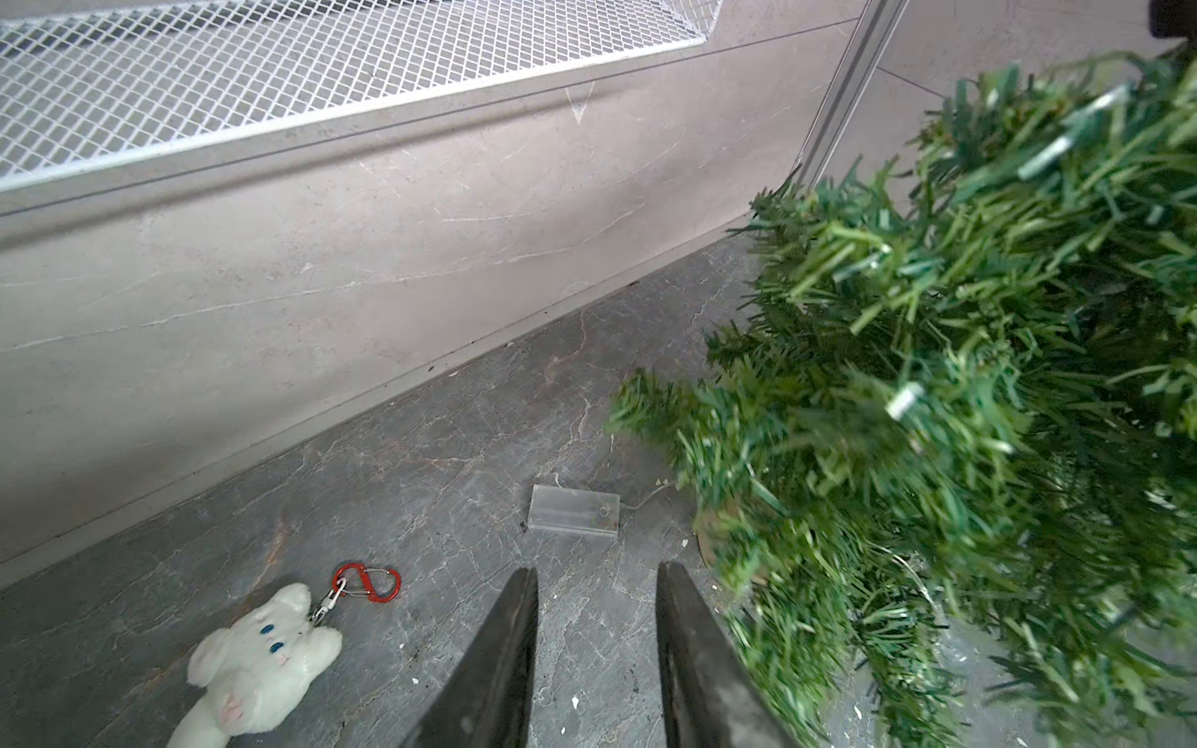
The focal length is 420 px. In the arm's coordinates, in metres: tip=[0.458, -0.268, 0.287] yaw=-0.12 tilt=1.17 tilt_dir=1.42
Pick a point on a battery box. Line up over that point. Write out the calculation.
Battery box: pixel (573, 518)
Going straight down, the gripper lands at: (572, 691)
Offset right in the picture ≈ -0.004 m
Offset up in the picture ≈ 0.114 m
Picture right, in the arm's axes = (cos(yaw), sin(yaw)) = (cos(-0.12), sin(-0.12)) = (0.993, -0.120)
Picture up, in the arm's axes = (-sin(yaw), cos(yaw)) = (0.120, 0.993)
Move = offset right × picture right + offset up × picture up = -0.004 × (0.993, -0.120) + 0.114 × (0.120, 0.993) = (0.010, 0.114) m
New position = tip + move = (0.458, -0.268) + (0.010, 0.114) = (0.468, -0.154) m
Length of the move = √(0.010² + 0.114²) = 0.114 m
Lined up already (within 0.02 m)? 0.114 ≥ 0.02, so no
